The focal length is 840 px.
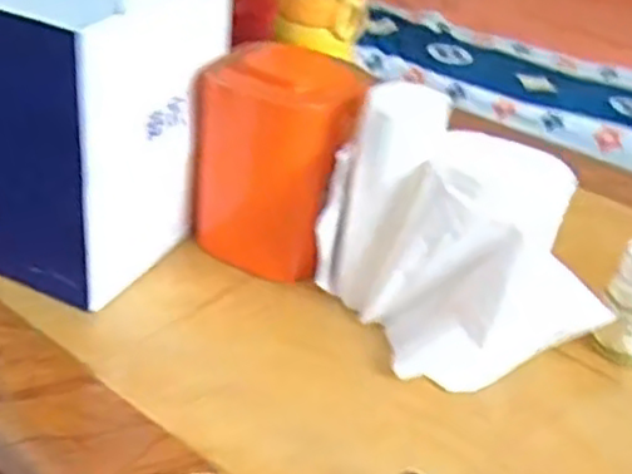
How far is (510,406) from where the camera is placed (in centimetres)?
54.1

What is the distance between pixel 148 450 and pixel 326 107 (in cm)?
25.4

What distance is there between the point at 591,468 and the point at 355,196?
0.22 m

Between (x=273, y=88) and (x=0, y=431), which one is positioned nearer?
(x=0, y=431)

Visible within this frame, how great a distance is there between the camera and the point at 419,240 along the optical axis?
1.788 feet

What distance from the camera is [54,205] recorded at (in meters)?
0.53

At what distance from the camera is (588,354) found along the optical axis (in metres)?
0.59

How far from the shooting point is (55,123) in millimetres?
497

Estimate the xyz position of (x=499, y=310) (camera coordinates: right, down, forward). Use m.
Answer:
(0.113, 0.045, 0.522)

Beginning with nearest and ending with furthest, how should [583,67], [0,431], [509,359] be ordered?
[0,431], [509,359], [583,67]

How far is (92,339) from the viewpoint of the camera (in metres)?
0.55

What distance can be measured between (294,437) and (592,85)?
3.311ft

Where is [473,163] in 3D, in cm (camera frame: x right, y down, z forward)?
(10.0, -4.7, 54.2)

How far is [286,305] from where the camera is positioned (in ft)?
1.98

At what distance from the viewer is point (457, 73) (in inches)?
51.77

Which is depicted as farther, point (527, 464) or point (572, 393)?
point (572, 393)

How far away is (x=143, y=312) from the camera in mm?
587

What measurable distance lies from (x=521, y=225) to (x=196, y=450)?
235 mm

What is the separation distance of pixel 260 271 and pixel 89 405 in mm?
176

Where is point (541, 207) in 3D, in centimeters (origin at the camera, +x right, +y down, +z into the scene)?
(13.6, -1.8, 51.7)

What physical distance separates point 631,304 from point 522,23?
3.792 feet

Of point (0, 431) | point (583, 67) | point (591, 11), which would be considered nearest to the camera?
point (0, 431)
